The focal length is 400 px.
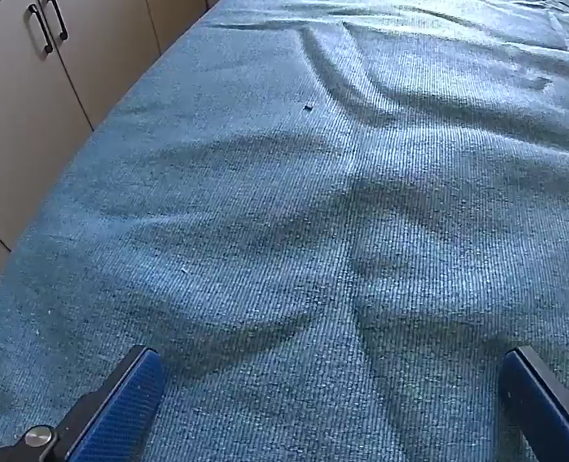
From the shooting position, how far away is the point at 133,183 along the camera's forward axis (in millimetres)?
166

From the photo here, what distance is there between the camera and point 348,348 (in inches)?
4.49

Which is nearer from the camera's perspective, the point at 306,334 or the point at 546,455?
the point at 546,455

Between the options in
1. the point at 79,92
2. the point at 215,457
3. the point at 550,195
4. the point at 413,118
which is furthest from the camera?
the point at 79,92

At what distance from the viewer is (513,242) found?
5.07 inches

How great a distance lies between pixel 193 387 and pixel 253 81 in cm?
15.7

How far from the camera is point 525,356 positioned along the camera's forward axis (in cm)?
9.1

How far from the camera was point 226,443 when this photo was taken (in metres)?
0.100

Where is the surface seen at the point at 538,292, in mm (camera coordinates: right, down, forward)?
(87, 21, 115)

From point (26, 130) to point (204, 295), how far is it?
2.763 feet

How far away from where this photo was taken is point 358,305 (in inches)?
4.79

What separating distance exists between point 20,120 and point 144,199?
0.781m

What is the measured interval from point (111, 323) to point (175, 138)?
0.306ft

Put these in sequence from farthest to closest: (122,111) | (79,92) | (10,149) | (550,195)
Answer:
(79,92) > (10,149) > (122,111) > (550,195)

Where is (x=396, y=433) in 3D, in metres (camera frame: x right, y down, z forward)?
(0.030, 0.056, 0.097)

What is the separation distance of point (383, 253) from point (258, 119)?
9.1 cm

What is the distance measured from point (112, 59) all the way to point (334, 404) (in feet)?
3.636

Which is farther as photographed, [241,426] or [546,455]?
[241,426]

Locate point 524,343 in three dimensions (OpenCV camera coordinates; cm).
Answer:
(7.5, 3.6, 10.6)

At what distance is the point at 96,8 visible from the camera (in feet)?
2.698

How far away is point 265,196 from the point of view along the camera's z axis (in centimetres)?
15.3

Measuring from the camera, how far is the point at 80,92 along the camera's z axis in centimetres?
86.6
